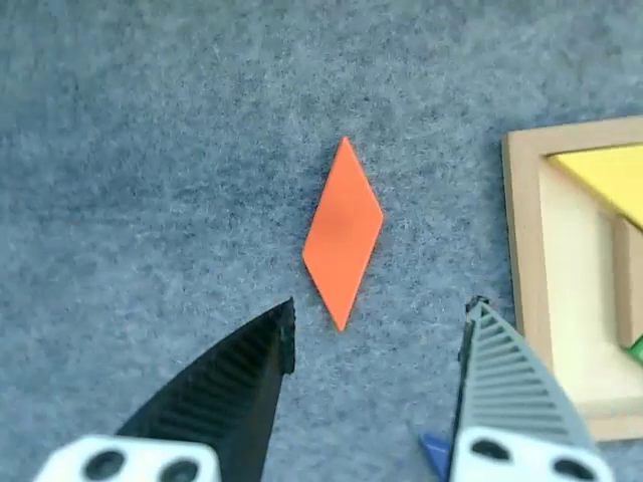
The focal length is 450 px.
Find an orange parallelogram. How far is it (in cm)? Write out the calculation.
Pixel: (344, 231)
Opposite edges: (312, 223), (374, 245)
Apparent size = √((374 - 312)² + (245 - 223)²) = 66 px
Actual size ≈ 2.5 cm
Depth = focal length · actual size / apparent size = 450 · 2.5 / 66 = 17.0 cm
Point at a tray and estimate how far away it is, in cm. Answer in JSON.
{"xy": [522, 252], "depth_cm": 16.7}
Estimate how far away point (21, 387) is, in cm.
20.0
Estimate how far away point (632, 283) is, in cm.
16.5
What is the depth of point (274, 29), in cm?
17.3
